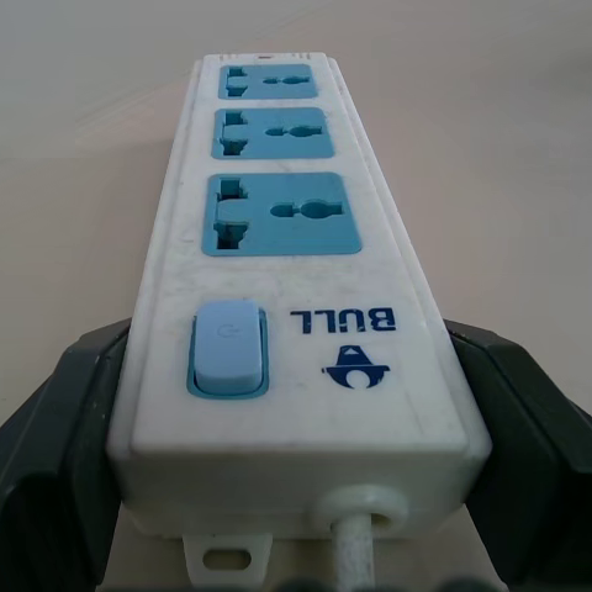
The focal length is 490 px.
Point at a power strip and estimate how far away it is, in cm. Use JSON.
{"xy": [295, 403], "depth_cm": 7.2}
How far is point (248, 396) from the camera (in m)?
0.073
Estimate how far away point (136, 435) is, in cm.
6.8
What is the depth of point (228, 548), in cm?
8.1
